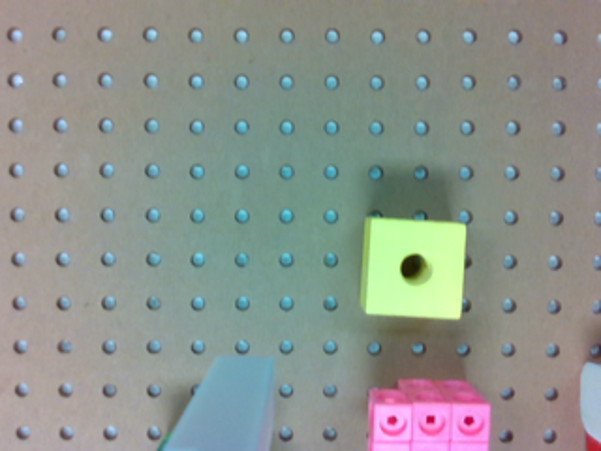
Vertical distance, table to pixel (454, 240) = 32 mm
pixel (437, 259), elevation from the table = 32 mm
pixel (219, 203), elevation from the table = 0 mm
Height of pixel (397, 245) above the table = 32 mm
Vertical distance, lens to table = 329 mm
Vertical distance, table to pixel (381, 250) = 32 mm
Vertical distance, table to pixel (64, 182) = 0 mm
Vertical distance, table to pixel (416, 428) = 41 mm
